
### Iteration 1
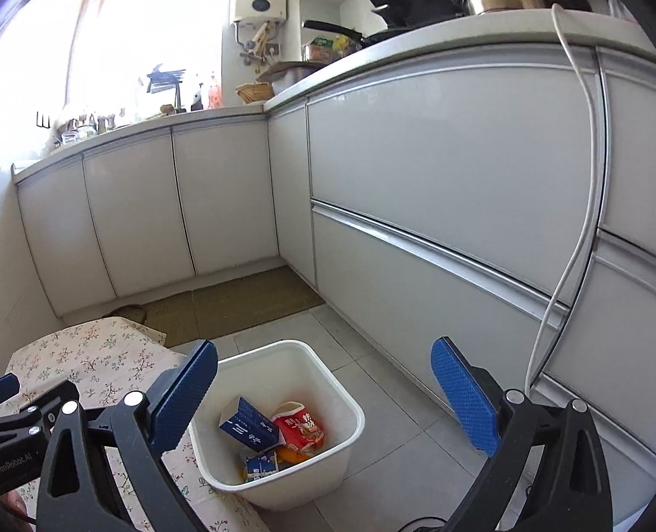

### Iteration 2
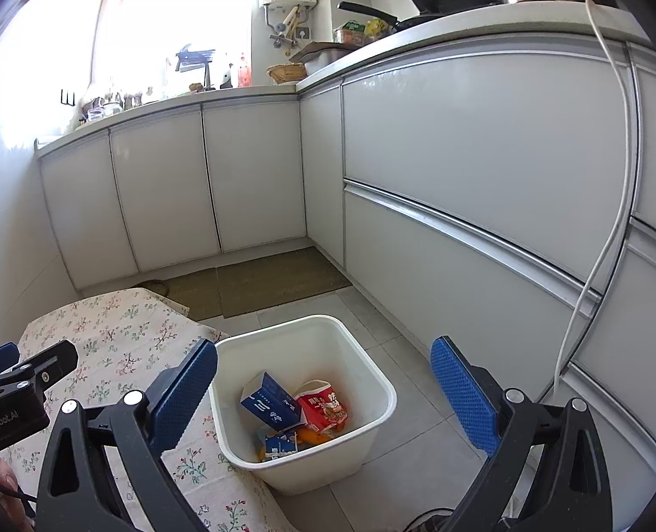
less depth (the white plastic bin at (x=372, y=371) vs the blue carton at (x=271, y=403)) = white plastic bin
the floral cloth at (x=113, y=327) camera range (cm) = 39.1
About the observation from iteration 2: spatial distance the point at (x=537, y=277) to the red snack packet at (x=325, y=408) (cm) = 41.1
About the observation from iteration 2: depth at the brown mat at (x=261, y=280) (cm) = 104.5
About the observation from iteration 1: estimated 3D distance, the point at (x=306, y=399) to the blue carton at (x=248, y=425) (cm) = 12.4
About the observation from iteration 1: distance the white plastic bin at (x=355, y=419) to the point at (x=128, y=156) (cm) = 109.3
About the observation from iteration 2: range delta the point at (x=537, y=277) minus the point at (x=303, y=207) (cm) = -88.0
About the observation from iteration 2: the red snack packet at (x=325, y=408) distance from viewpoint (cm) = 43.5
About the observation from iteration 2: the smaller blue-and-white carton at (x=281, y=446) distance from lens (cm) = 38.0
